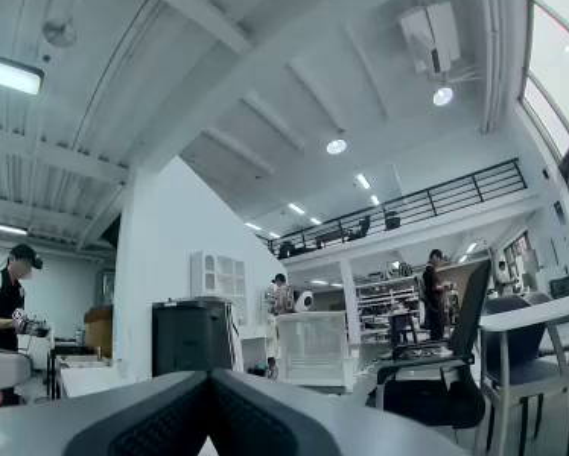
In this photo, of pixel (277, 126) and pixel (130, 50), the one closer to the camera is pixel (130, 50).
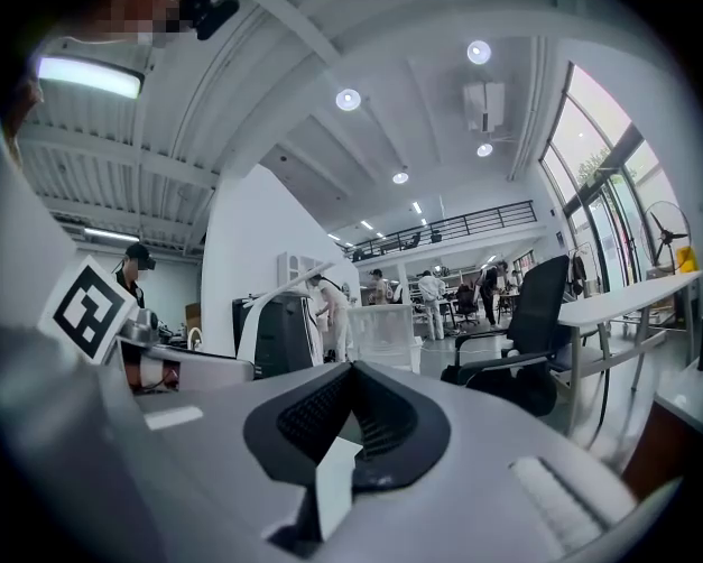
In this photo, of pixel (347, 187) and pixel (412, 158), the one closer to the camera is pixel (412, 158).
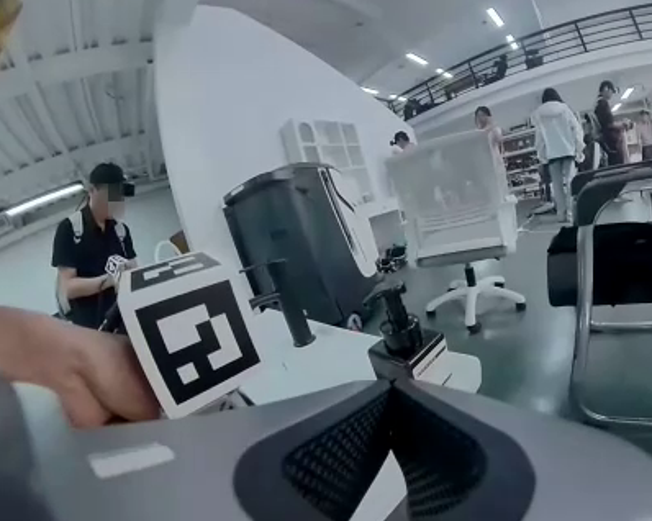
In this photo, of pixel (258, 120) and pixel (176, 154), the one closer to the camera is pixel (176, 154).
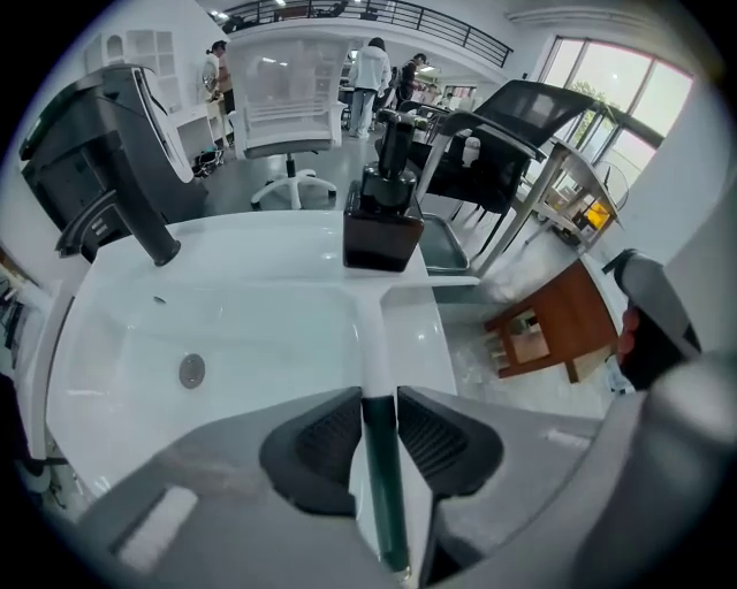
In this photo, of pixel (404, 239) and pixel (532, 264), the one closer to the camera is pixel (404, 239).
